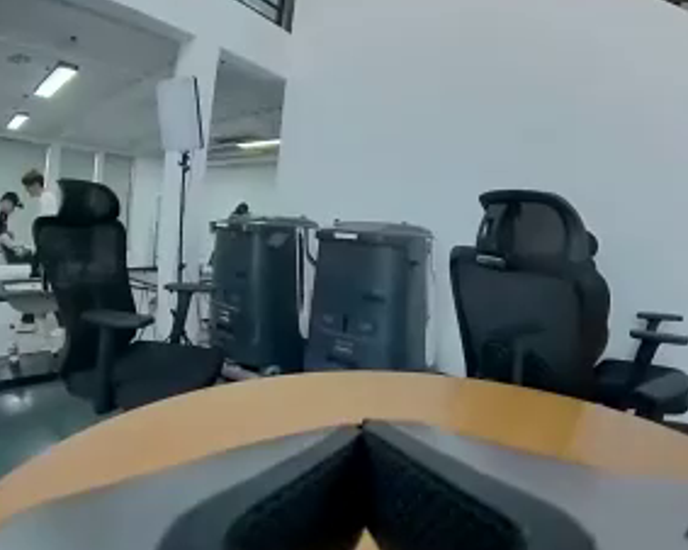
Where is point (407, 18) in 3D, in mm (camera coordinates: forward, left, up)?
(2562, -505, 2107)

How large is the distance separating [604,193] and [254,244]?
2277mm

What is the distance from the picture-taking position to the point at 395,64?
2.669m

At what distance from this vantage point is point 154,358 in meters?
1.493

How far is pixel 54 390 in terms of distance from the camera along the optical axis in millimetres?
1871

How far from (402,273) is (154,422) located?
1.573m

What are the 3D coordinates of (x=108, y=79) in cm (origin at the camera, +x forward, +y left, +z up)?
(360.0, 284.2, 226.3)

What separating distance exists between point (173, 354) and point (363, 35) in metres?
2.904

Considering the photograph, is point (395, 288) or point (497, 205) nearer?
point (497, 205)

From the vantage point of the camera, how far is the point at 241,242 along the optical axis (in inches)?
95.70

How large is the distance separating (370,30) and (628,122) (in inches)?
86.32

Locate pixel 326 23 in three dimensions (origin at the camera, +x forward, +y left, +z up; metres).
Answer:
(3.037, 0.187, 2.402)

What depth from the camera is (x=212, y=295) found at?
2.614 meters

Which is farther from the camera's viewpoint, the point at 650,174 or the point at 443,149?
the point at 443,149

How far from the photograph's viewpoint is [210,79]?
8.745 ft

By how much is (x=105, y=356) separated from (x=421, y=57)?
9.213 ft

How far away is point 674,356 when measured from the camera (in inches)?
68.58

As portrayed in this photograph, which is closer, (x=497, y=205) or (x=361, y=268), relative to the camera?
(x=497, y=205)

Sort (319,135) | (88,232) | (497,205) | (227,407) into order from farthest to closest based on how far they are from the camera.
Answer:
(319,135) → (88,232) → (497,205) → (227,407)

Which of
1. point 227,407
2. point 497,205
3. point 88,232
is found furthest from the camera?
point 88,232

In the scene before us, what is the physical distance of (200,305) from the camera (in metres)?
3.117

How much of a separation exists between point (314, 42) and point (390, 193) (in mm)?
1770

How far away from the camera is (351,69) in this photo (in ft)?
9.538
